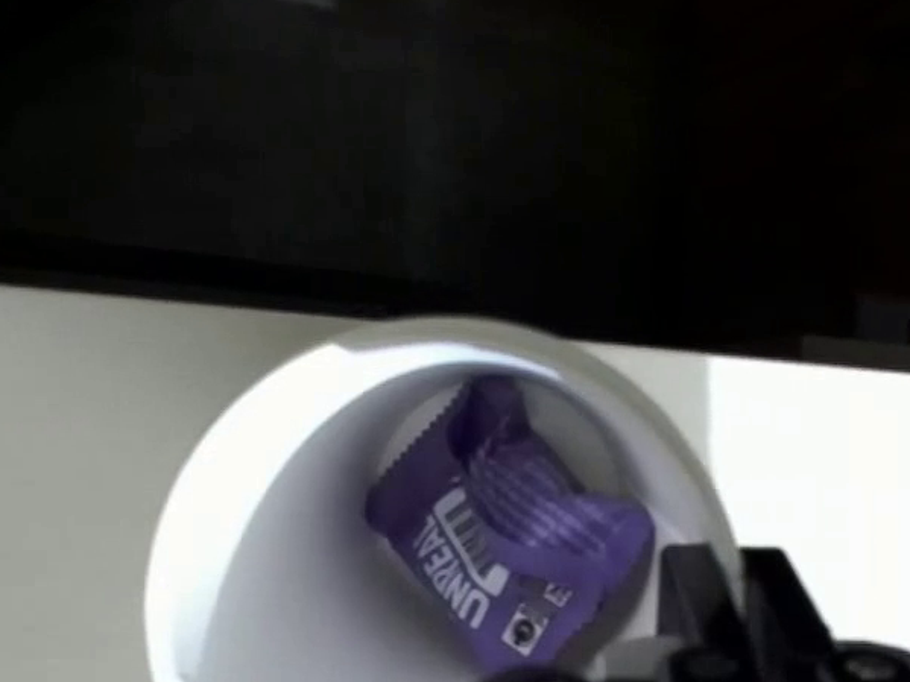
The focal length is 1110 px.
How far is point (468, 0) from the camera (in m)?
1.234
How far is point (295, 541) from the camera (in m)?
0.217
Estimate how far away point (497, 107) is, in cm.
125.7
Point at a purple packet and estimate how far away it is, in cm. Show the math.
Pixel: (511, 541)
Edges: (440, 606), (572, 473)
Apparent size = √((572 - 440)² + (606 - 473)²) = 187 px
Real size ≈ 3.9 cm
Distance from the camera = focal length · real size / apparent size = 1110 · 3.9 / 187 = 23.1 cm
